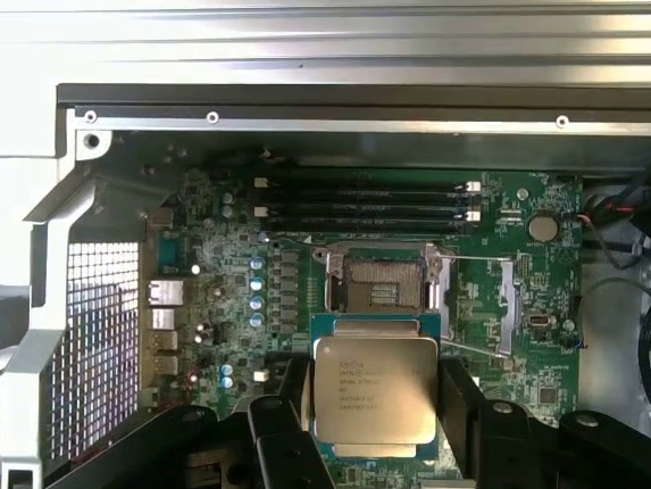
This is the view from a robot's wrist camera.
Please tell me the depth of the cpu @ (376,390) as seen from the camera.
5.4 in
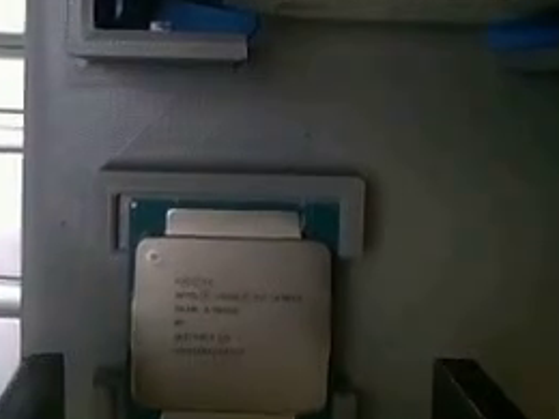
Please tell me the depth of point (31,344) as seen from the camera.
7.6 in
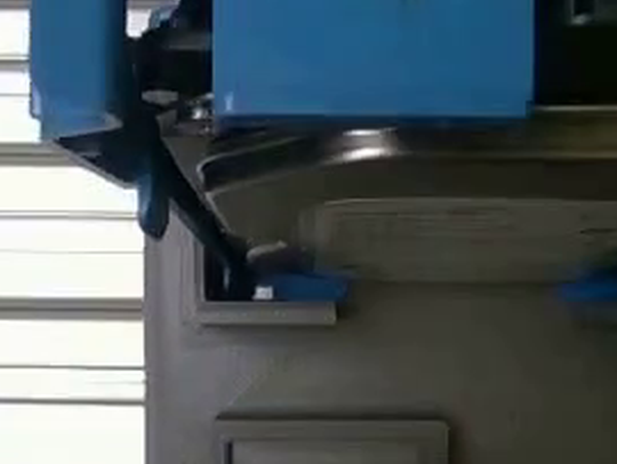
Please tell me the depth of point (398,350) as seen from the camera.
8.9 in
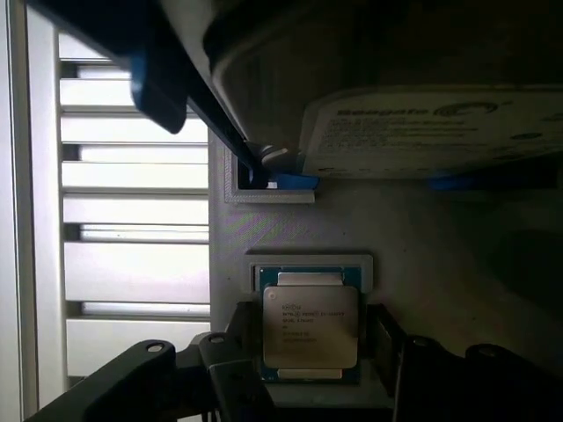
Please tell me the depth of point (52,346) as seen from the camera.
7.0 in
